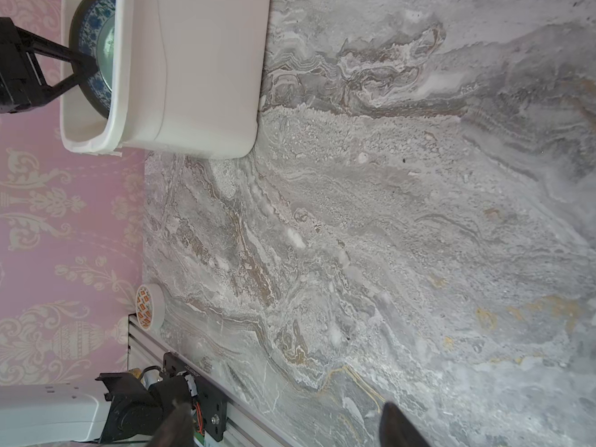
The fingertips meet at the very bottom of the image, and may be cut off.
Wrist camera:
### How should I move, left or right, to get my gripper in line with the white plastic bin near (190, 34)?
left

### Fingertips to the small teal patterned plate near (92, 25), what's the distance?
43.6 centimeters

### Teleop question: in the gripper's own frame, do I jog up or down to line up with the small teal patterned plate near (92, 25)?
up

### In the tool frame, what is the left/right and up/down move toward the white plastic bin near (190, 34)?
left: 9.6 centimeters, then up: 13.4 centimeters

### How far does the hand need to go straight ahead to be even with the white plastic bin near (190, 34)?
30.0 centimeters

